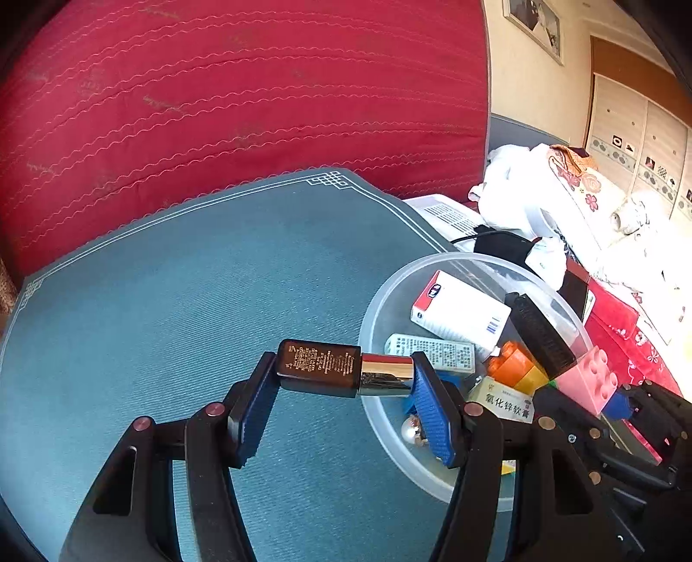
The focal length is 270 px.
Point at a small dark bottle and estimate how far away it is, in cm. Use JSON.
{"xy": [332, 369], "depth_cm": 10.4}
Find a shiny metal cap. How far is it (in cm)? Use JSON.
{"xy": [385, 375], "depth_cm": 10.4}
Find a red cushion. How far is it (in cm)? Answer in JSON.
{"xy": [390, 96], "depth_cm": 56.5}
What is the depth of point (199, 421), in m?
0.066
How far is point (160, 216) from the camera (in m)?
0.385
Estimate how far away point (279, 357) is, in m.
0.108
